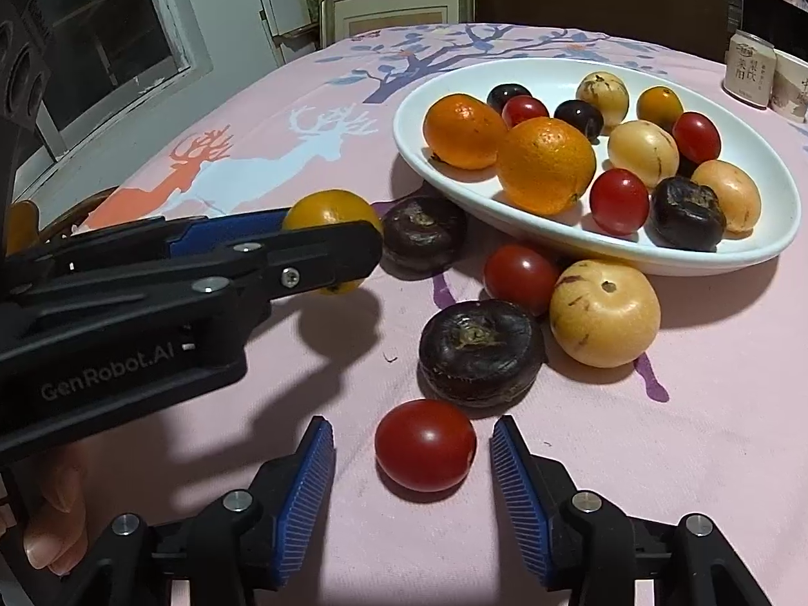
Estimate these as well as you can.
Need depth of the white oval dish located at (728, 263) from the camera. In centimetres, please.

11.4 centimetres from the camera.

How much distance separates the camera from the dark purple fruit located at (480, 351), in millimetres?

Roughly 128 millimetres from the viewpoint.

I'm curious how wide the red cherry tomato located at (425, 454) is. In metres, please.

0.030 metres

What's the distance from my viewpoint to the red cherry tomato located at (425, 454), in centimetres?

I'd say 10.6 centimetres.

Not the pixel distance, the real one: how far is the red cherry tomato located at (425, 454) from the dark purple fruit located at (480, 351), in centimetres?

4.0 centimetres

